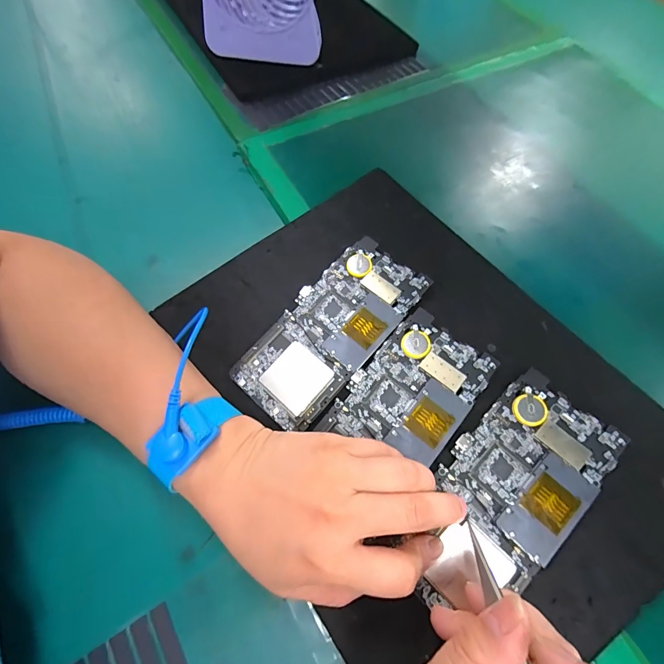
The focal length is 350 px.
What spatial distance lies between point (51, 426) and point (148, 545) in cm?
11.5

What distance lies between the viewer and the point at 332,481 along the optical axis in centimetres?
18.6

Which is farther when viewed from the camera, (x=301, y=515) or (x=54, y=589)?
(x=54, y=589)

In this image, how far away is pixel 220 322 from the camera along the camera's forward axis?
0.929ft

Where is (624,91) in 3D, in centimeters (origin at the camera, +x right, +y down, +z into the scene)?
(42.1, -34.7, 50.7)

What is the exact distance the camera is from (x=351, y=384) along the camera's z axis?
0.821ft

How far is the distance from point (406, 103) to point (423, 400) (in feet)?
1.199

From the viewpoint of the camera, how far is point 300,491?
18.4cm

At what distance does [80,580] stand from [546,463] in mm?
303

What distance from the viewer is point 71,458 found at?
254 millimetres

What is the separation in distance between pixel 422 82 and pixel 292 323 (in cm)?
34.9

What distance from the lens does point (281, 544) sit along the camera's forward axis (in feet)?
0.590

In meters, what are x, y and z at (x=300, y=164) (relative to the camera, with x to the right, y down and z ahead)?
(-0.037, -0.199, 0.418)

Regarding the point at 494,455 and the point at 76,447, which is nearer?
the point at 494,455

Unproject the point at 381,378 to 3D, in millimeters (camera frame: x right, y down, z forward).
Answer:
(35, 33, 249)

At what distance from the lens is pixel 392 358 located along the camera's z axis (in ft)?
0.832

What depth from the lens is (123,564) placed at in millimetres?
227

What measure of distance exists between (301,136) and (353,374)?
0.927 feet

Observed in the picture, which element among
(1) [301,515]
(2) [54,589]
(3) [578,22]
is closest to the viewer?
(1) [301,515]

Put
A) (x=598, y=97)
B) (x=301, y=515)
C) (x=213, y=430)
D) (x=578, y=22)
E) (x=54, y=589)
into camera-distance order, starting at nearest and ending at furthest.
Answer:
1. (x=301, y=515)
2. (x=213, y=430)
3. (x=54, y=589)
4. (x=598, y=97)
5. (x=578, y=22)

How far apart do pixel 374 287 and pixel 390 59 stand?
0.356 meters

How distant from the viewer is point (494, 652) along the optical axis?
140mm
